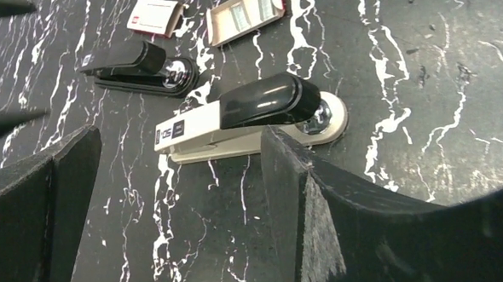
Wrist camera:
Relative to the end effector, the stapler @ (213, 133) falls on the right.
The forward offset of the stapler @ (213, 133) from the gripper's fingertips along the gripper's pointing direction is 6.6 cm.
